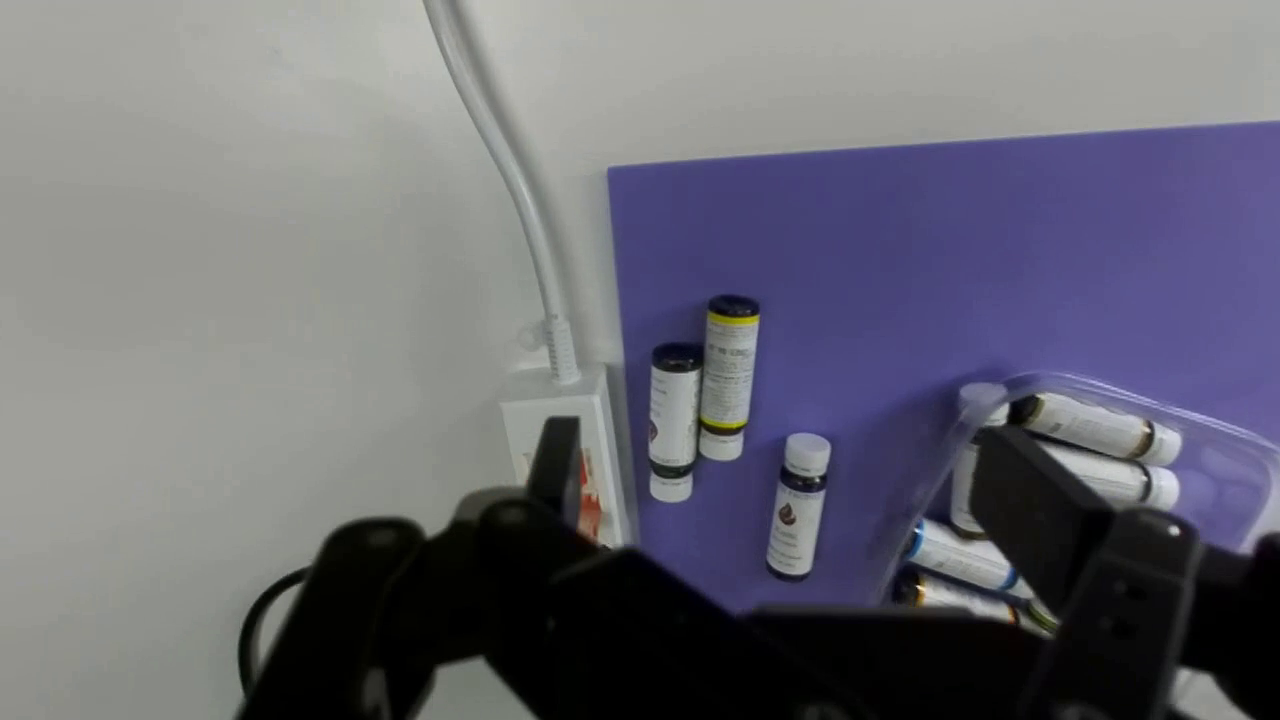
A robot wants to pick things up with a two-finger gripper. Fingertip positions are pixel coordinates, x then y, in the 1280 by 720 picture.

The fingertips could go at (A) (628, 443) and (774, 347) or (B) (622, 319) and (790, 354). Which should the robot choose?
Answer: B

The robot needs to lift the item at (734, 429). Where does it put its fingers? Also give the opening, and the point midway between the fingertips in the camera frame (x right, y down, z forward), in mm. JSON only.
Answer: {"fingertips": [[665, 331], [712, 483]], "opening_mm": 87, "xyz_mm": [23, 23, 368]}

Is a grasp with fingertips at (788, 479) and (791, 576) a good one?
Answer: No

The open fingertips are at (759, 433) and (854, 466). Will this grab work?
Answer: Yes

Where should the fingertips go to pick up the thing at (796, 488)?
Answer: [[751, 496], [836, 504]]

